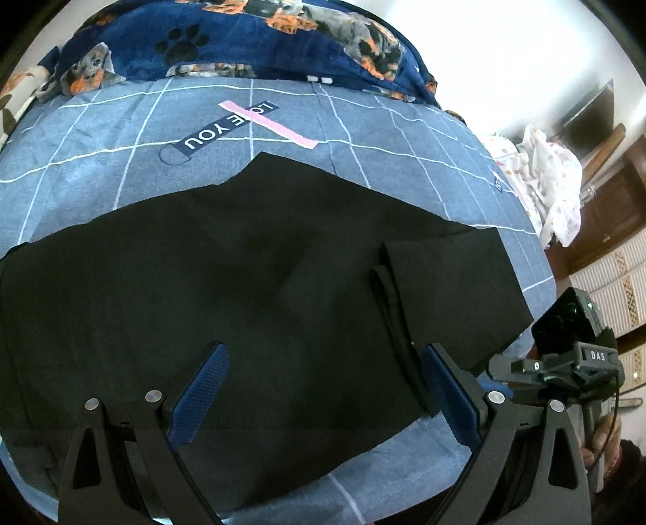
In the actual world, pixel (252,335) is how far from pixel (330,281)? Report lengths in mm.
About 67 millimetres.
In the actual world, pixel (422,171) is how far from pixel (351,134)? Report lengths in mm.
About 116 millimetres.
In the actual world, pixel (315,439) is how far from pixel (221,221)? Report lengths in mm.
About 153 millimetres.
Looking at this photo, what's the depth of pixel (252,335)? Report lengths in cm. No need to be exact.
About 14 centimetres.
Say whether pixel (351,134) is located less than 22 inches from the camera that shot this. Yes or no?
Yes
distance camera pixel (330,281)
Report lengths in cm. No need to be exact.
I'd estimate 18 centimetres.
